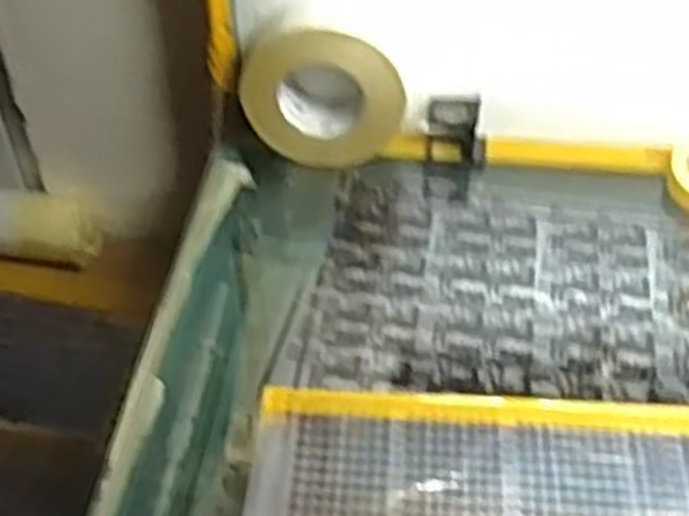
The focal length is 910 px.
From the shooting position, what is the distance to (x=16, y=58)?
0.980 metres

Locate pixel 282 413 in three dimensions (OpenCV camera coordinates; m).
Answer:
(-0.046, 0.115, 0.666)

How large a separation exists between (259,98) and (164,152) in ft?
0.762

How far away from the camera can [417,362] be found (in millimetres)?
708

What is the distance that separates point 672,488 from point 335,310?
280 mm

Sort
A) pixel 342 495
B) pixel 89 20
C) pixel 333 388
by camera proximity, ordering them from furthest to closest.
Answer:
1. pixel 89 20
2. pixel 333 388
3. pixel 342 495

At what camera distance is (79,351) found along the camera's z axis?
105.8 cm

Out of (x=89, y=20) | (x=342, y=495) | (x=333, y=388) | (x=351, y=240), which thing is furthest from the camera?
(x=89, y=20)

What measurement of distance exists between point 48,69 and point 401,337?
0.522 m

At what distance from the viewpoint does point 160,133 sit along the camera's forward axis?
102.1 cm

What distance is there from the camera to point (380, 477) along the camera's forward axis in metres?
0.631

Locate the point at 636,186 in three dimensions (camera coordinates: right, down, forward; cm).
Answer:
(27.0, -6.4, 89.4)

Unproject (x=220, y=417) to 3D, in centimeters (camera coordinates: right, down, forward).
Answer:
(-12.1, 15.6, 87.3)

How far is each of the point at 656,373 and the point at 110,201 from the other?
0.656m

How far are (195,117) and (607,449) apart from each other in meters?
0.543

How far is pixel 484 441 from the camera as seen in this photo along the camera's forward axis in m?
0.652

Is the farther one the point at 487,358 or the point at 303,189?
the point at 303,189

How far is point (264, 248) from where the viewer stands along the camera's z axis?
41.19 inches

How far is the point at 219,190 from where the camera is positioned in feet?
2.837

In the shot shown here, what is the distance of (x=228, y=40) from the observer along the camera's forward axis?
830 millimetres

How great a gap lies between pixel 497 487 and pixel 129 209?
2.056ft

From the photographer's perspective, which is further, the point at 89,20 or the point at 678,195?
the point at 89,20

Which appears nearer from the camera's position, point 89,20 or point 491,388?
point 491,388
